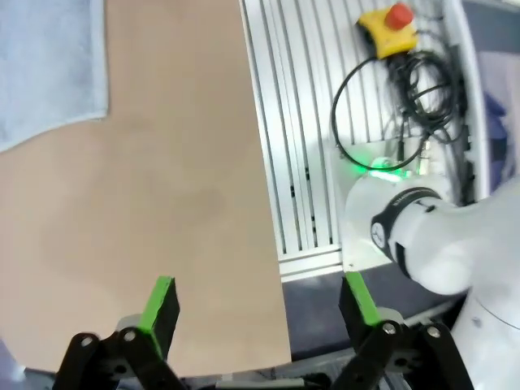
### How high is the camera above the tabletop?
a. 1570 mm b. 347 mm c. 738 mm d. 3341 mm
b

